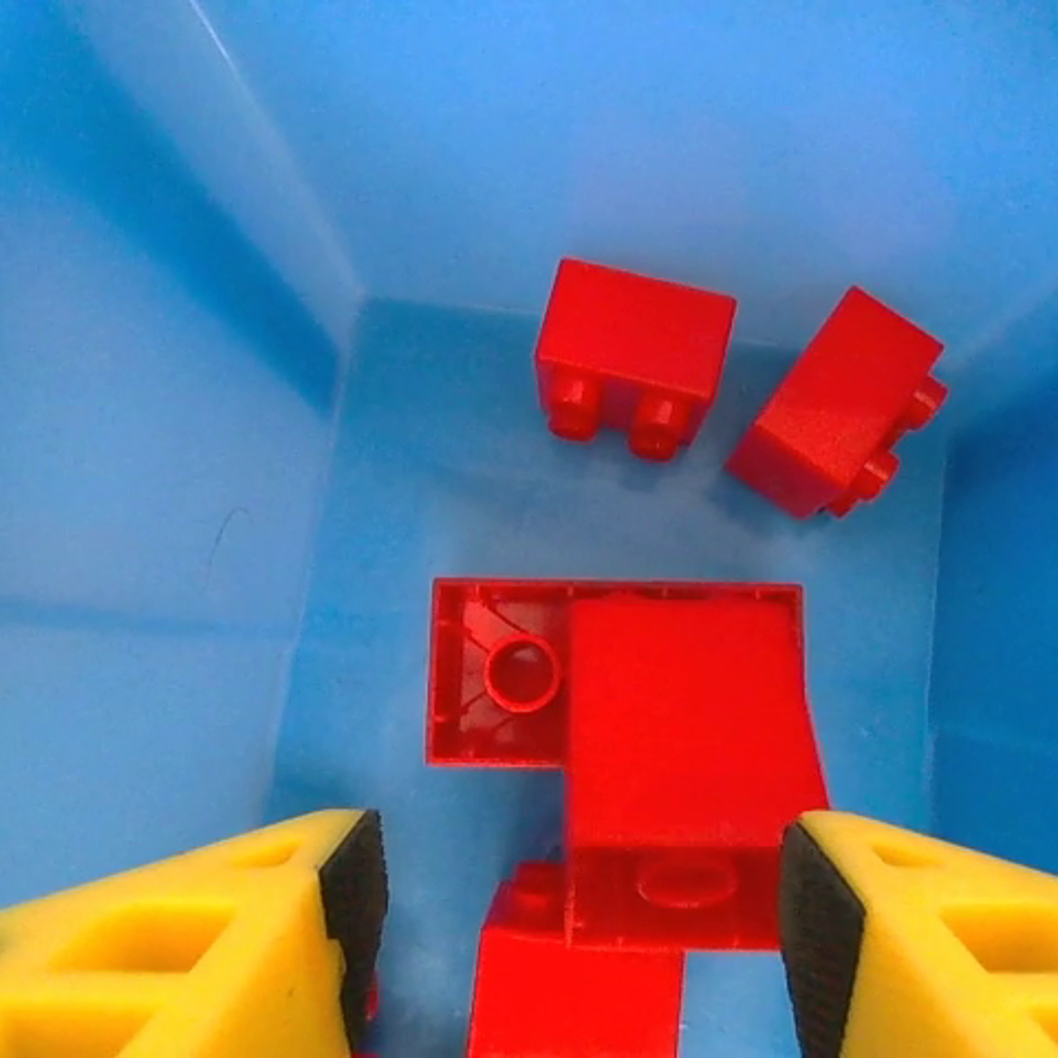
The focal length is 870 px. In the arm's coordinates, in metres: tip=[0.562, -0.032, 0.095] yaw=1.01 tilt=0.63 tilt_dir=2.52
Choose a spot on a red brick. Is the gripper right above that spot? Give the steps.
Red brick: at (682, 748)
Where the gripper would land: (578, 830)
Offset right in the picture ≈ 0.014 m
Offset up in the picture ≈ 0.010 m
Picture right, in the arm's axes = (cos(yaw), sin(yaw)) = (cos(1.01), sin(1.01)) = (0.532, 0.847)
Picture up, in the arm's axes = (-sin(yaw), cos(yaw)) = (-0.847, 0.532)
Move = offset right × picture right + offset up × picture up = 0.014 × (0.532, 0.847) + 0.010 × (-0.847, 0.532) = (-0.001, 0.017) m
New position = tip + move = (0.562, -0.032) + (-0.001, 0.017) = (0.561, -0.015) m
Length of the move = √((-0.001)² + 0.017²) = 0.017 m
Lined up (within 0.02 m)? 0.017 < 0.02, so yes
